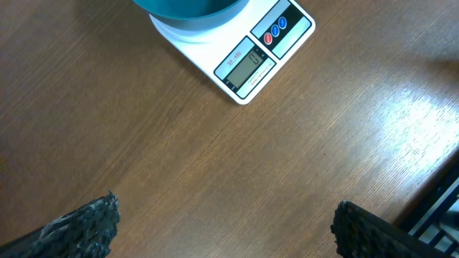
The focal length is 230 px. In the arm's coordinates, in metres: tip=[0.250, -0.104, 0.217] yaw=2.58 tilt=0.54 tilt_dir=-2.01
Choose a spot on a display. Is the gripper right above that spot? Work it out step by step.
Display: pixel (252, 60)
Where the gripper would land: (240, 167)
Gap right in the image: about 0.015 m
Gap up in the image: about 0.143 m
Image right, in the arm's axes = (cos(yaw), sin(yaw)) = (cos(2.58), sin(2.58)) = (-0.846, 0.533)
Image up, in the arm's axes = (-sin(yaw), cos(yaw)) = (-0.533, -0.846)
Move = gap right * image right + gap up * image up = 0.015 * (-0.846, 0.533) + 0.143 * (-0.533, -0.846) = (-0.089, -0.113) m
New position = tip + move = (0.250, -0.104) + (-0.089, -0.113) = (0.161, -0.217) m
Length of the move = sqrt((-0.089)^2 + (-0.113)^2) = 0.144 m
Lined up (within 0.02 m)? 0.144 >= 0.02, so no
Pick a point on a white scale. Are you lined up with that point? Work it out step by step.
White scale: pixel (239, 51)
Where the gripper would land: (240, 167)
Gap right in the image: about -0.002 m
Gap up in the image: about 0.155 m
Image right, in the arm's axes = (cos(yaw), sin(yaw)) = (cos(2.58), sin(2.58)) = (-0.846, 0.533)
Image up, in the arm's axes = (-sin(yaw), cos(yaw)) = (-0.533, -0.846)
Move = gap right * image right + gap up * image up = -0.002 * (-0.846, 0.533) + 0.155 * (-0.533, -0.846) = (-0.081, -0.132) m
New position = tip + move = (0.250, -0.104) + (-0.081, -0.132) = (0.169, -0.236) m
Length of the move = sqrt((-0.081)^2 + (-0.132)^2) = 0.155 m
Lined up (within 0.02 m)? 0.155 >= 0.02, so no
